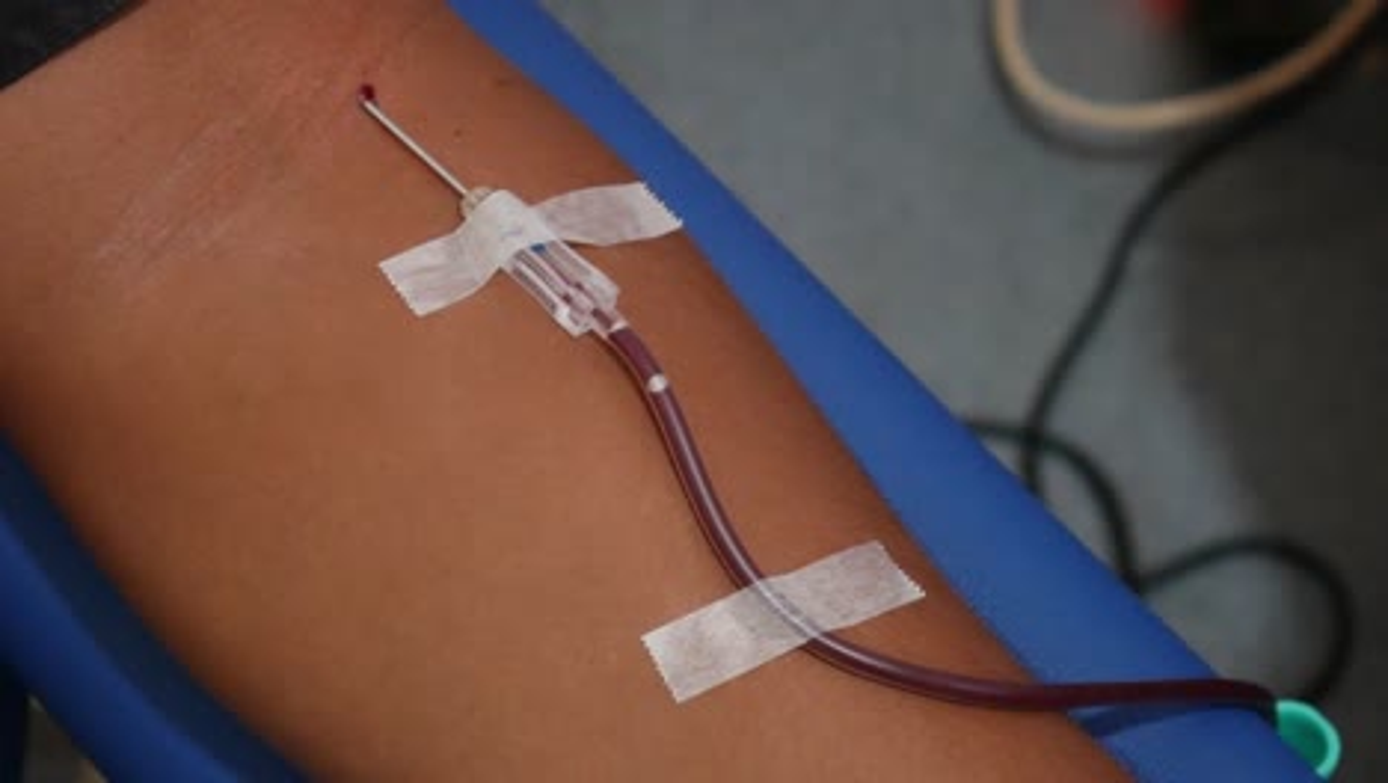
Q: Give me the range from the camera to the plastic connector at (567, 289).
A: Roughly 45.8 cm
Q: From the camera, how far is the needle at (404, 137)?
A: Roughly 47.2 cm
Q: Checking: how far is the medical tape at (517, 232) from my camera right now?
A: Roughly 46.0 cm
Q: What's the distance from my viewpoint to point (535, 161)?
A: Roughly 48.0 cm
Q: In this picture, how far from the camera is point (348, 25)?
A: Roughly 48.3 cm
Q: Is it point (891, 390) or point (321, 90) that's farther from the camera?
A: Point (891, 390)
